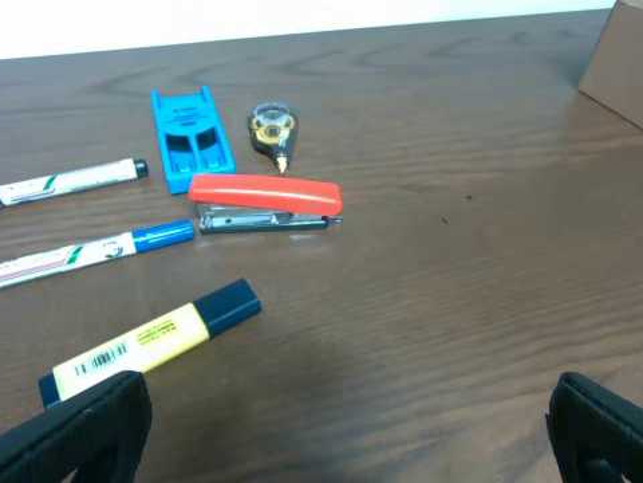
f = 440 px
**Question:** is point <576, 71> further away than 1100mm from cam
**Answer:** No

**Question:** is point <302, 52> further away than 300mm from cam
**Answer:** Yes

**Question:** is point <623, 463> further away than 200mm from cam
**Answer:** No

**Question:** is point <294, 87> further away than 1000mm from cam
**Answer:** No

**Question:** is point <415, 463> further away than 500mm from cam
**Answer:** No

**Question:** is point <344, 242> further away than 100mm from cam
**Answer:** Yes

